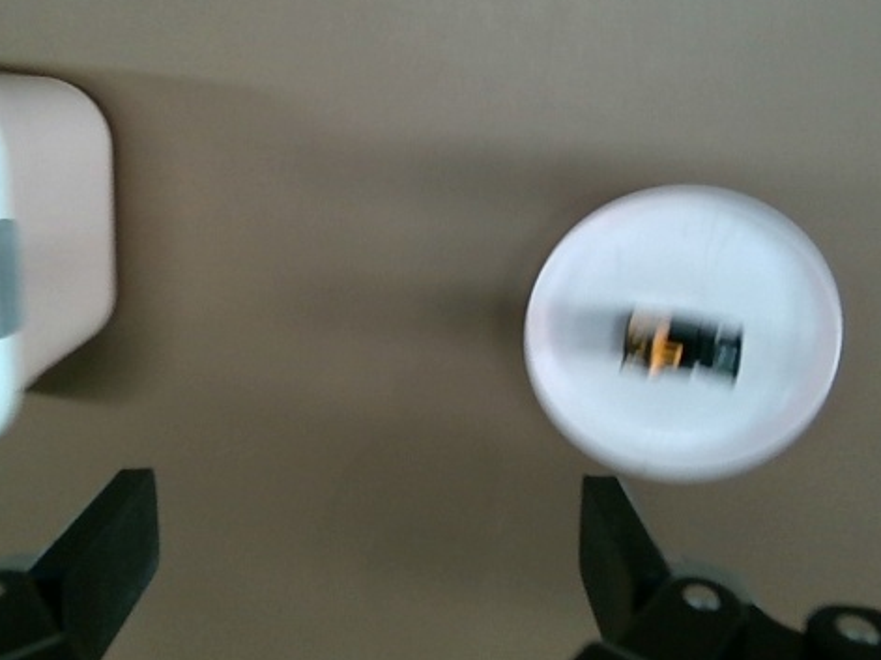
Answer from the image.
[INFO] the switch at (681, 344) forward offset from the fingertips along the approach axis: 25.7 cm.
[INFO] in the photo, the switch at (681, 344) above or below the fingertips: Above.
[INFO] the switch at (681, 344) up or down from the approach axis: Down.
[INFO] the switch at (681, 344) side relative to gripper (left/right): Right.
